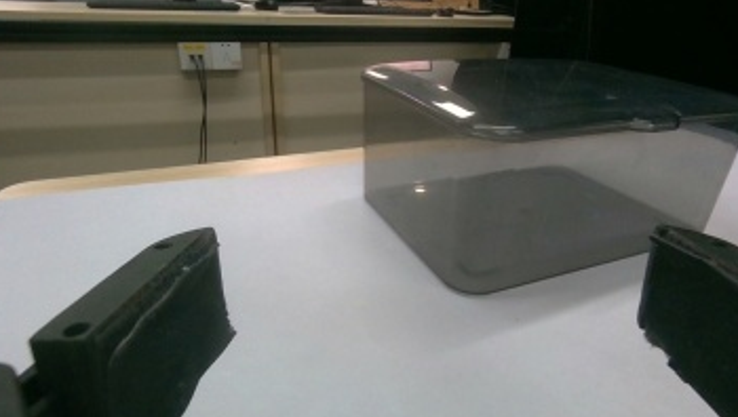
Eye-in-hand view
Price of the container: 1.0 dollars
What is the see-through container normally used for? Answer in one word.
Storage
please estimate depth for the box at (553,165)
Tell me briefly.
Depth: 0.238 meters.
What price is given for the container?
1.0 dollars
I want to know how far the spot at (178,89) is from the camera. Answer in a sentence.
I'd say 1.350 meters.
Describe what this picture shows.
A transparent grey plastic box with a lid sits on a white tabletop between two black gripper fingers, with a wall socket and cables in the background.
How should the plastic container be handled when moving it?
Hold it gently by its sides so the plastic doesn't crack or get scratched.
